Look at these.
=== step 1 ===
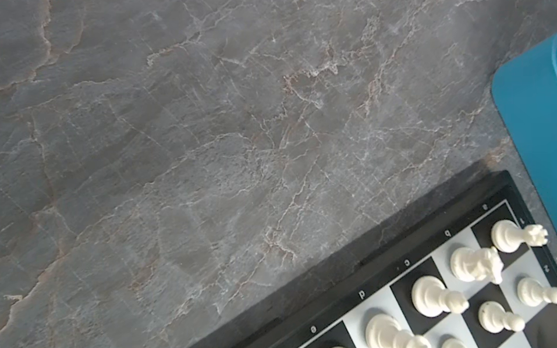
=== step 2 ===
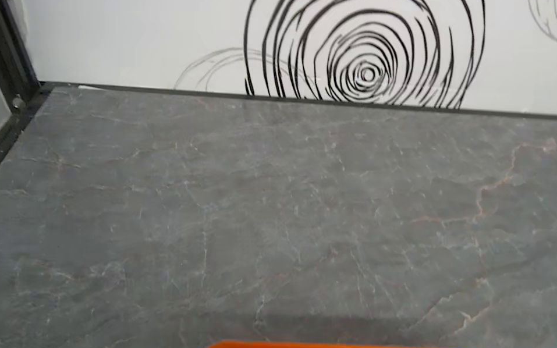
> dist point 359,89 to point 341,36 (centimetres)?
The distance separating point 359,89 and point 341,36 is roughly 7.6 cm.
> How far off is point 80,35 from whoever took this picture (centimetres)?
Looking through the camera, point 80,35 is about 49.0 cm away.
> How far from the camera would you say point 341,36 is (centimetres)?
In camera coordinates, point 341,36 has a depth of 48.5 cm.
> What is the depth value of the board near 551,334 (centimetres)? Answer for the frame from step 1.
The board near 551,334 lies at roughly 22.8 cm from the camera.
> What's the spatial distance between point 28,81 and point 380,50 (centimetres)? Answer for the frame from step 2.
distance from point 28,81 to point 380,50 is roughly 43.9 cm
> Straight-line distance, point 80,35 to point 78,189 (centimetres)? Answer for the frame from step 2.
Measured in 3D, the distance from point 80,35 to point 78,189 is 21.8 cm.
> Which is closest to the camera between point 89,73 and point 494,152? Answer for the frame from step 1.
Looking at point 89,73 and point 494,152, the camera sits closer to point 89,73.
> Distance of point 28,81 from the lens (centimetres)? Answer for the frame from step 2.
The distance between the lens and point 28,81 is 49.7 cm.
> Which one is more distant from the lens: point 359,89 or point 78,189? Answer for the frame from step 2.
In terms of distance to the camera, between point 359,89 and point 78,189 the larger belongs to point 359,89.
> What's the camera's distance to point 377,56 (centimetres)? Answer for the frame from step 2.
Measured from the camera, point 377,56 is 50.2 cm away.
